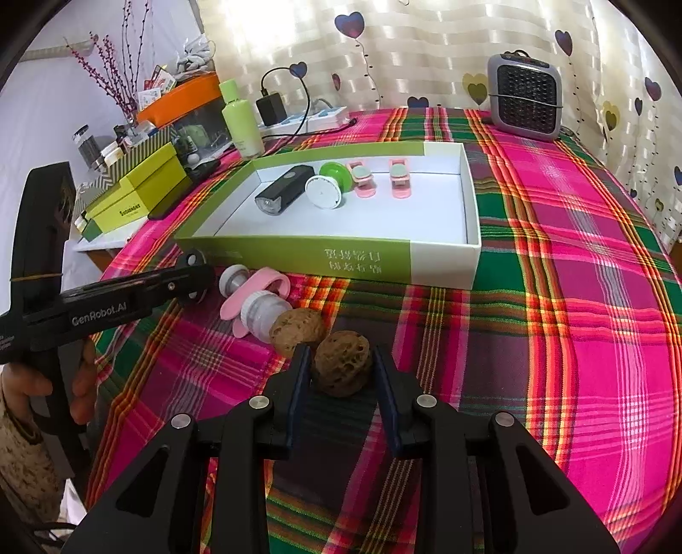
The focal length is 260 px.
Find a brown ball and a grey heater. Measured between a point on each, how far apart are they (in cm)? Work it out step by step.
Brown ball: pixel (297, 326), depth ≈ 12.9 cm
Grey heater: pixel (524, 96), depth ≈ 22.5 cm
Offset across the image ≈ 40.2 cm
Depth offset = 22.5 - 12.9 = 9.6 cm
Total distance = sqrt(offset across the image^2 + depth offset^2) = sqrt(40.2^2 + 9.6^2) = 41.3 cm
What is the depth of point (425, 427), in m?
0.070
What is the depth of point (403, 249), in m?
0.133
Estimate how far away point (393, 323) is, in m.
0.141
